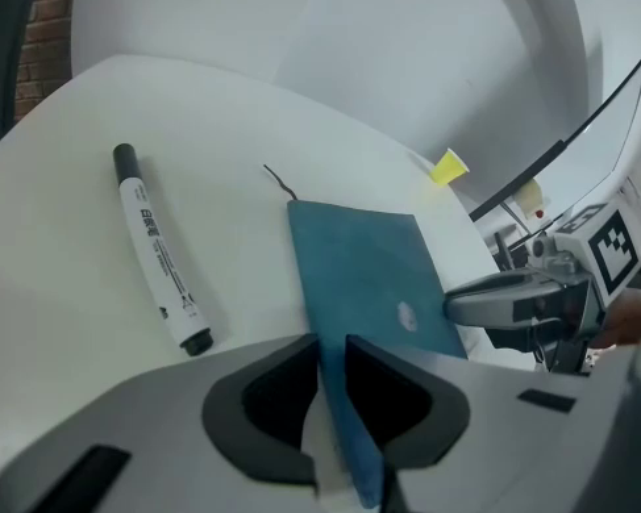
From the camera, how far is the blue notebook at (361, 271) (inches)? 6.0 inches
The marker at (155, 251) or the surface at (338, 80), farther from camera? the surface at (338, 80)
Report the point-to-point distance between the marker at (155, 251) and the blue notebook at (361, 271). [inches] 5.3 inches
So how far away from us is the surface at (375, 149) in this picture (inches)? 12.7 inches
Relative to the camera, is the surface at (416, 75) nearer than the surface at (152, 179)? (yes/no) no
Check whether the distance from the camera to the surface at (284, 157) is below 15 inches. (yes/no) yes
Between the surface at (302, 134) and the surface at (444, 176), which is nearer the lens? the surface at (302, 134)
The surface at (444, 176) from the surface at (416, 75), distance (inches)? 13.3 inches
